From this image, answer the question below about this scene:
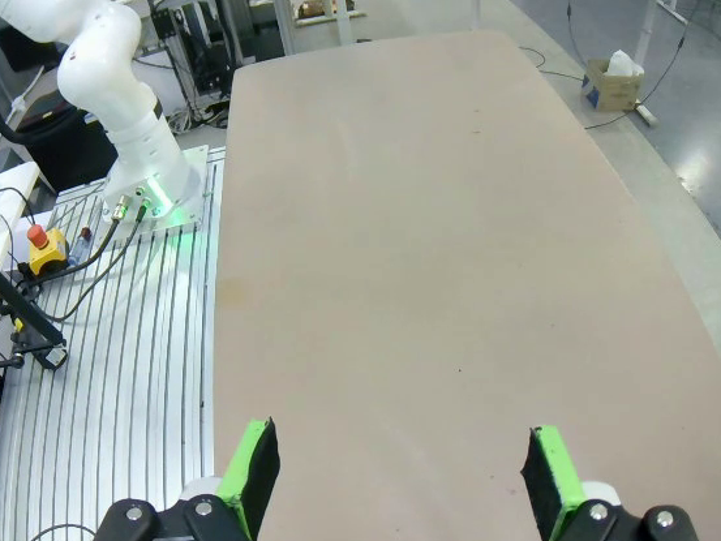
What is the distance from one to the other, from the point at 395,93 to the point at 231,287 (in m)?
0.471

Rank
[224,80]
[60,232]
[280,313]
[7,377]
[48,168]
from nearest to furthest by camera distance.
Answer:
[280,313], [7,377], [60,232], [48,168], [224,80]

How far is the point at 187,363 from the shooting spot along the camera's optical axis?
2.239 feet

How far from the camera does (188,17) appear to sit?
90.97 inches

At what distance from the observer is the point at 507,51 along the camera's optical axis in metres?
0.873

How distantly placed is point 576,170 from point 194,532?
0.702 metres

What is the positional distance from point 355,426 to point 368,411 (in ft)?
0.071

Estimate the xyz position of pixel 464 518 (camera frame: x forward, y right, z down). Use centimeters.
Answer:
(38.8, 9.8, 23.4)

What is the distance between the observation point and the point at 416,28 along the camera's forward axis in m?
3.008

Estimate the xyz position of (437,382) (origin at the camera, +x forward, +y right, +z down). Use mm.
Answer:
(476, 81, 118)

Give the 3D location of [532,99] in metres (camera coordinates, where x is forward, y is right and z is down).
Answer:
(0.759, 0.308, -0.310)

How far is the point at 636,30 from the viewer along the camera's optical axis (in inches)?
113.67

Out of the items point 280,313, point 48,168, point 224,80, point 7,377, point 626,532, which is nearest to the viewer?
point 626,532

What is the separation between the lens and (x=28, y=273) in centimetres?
82.7

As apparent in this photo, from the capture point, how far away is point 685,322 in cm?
47.4

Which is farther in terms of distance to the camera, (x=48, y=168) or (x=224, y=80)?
(x=224, y=80)

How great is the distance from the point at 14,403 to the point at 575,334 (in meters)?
0.916

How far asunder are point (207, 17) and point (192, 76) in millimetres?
486

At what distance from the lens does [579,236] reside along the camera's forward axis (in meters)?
0.569

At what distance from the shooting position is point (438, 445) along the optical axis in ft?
1.429

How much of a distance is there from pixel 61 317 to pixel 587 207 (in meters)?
0.920

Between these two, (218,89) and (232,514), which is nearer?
(232,514)

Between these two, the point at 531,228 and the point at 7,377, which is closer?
the point at 531,228
